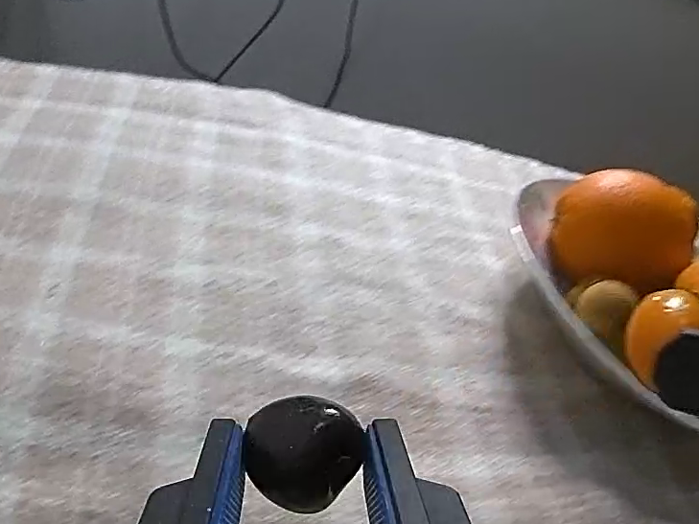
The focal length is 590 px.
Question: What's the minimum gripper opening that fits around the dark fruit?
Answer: 0.9 in

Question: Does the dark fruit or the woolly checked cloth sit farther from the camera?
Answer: The woolly checked cloth

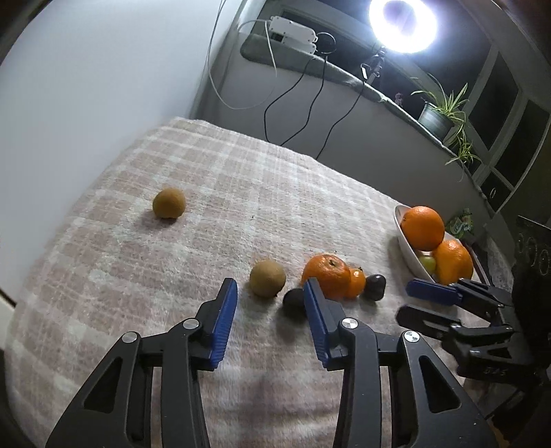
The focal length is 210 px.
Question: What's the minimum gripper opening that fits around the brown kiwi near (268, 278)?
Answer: 1.0 in

